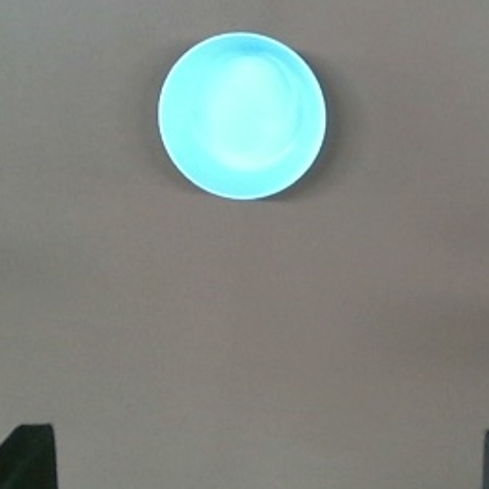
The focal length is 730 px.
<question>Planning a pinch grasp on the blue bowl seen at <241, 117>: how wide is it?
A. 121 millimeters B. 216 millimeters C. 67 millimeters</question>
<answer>A. 121 millimeters</answer>
